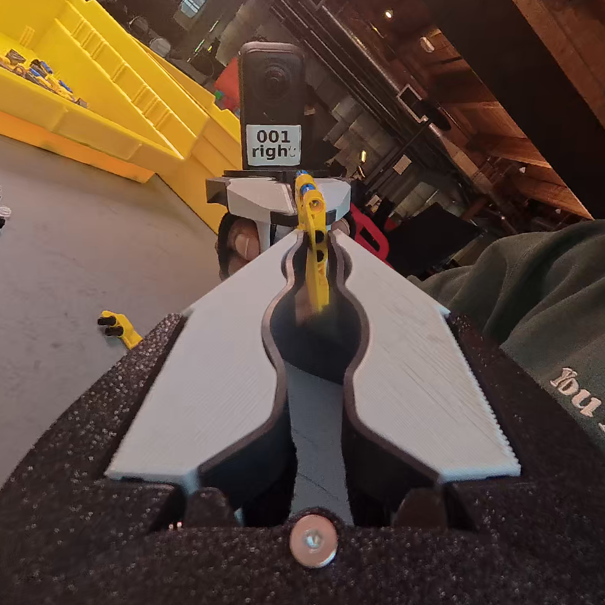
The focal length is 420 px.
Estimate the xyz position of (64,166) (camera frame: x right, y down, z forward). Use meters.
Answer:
(-0.201, -0.119, 0.361)

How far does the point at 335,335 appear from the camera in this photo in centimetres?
41.4

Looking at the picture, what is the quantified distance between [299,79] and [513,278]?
0.266 metres

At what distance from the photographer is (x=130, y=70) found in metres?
0.469

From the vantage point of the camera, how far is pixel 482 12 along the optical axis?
3.370 metres

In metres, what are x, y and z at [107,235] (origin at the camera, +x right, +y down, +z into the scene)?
(-0.148, -0.054, 0.327)

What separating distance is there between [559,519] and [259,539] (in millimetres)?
42

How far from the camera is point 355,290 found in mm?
104

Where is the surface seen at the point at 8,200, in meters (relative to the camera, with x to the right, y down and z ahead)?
(-0.186, -0.066, 0.272)

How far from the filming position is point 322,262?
0.148 metres

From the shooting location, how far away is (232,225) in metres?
0.254

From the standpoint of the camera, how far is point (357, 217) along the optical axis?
4.072 ft

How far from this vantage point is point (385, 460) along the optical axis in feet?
0.231

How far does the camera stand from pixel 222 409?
0.076m
